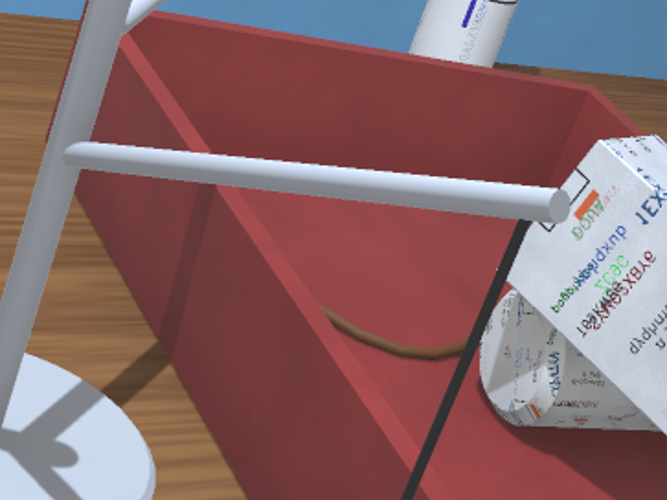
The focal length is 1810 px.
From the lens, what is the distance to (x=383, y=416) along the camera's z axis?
603mm

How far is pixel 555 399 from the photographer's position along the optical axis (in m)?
0.75

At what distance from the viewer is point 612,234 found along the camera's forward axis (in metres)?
0.72

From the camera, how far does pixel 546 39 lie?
1434 mm

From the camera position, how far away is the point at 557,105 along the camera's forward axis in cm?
98.8

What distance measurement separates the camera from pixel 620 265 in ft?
2.36

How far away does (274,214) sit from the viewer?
35.04 inches

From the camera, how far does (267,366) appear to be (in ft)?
2.19
